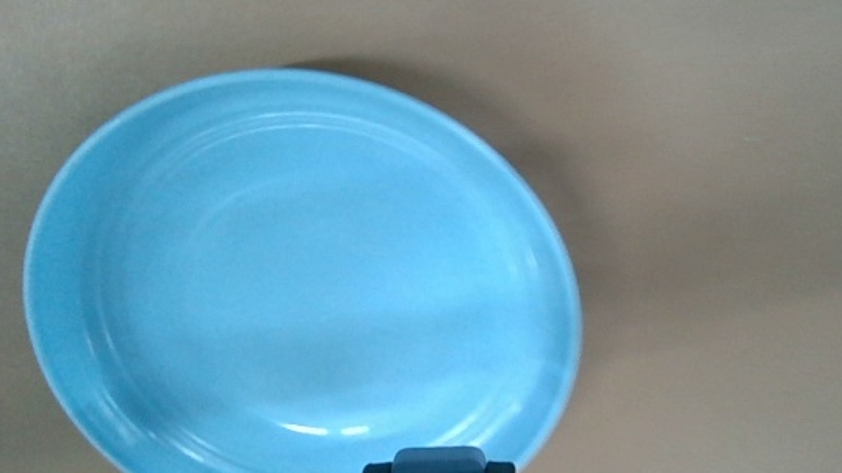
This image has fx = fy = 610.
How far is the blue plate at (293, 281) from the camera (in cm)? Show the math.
True size ≈ 18.9 cm
Opposite edges: (42, 369), (547, 215)
Size in pixels = √((547 - 42)² + (369 - 215)²) = 528 px
Depth = focal length · true size / size in pixels = 610 · 18.9 / 528 = 21.8 cm
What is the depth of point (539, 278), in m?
0.231
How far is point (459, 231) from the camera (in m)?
0.229
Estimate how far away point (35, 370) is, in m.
0.249
